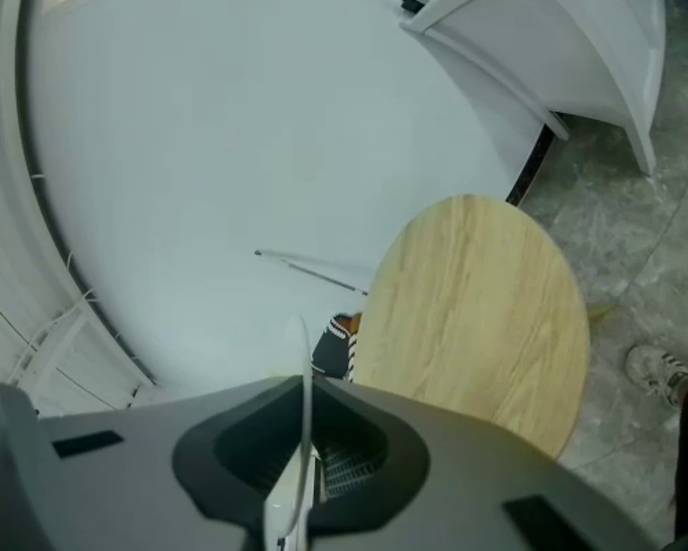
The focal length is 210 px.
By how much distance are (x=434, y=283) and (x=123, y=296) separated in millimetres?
1965

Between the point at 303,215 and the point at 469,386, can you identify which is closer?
the point at 469,386

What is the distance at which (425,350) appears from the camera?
346 mm

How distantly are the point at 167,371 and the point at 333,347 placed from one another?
2318 mm

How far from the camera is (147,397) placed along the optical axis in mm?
1953

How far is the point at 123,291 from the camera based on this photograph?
40.21 inches

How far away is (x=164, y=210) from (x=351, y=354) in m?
1.186

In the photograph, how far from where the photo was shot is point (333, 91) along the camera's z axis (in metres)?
0.549

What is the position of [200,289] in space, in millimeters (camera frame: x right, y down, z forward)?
(-852, 87, 1057)

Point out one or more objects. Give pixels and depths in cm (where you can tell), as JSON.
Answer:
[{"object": "plate", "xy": [307, 404]}, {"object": "table", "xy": [479, 314], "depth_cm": 26.0}]

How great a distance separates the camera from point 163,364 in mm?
1772

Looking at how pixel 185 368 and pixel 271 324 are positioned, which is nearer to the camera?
pixel 271 324

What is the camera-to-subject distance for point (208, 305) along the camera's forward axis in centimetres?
114.3

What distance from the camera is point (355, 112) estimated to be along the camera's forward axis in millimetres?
598

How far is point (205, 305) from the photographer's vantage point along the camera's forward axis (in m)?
1.142

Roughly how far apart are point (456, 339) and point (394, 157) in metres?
0.670

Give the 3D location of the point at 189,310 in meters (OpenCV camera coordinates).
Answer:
(-1.050, 0.244, 1.173)

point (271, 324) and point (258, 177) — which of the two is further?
point (271, 324)
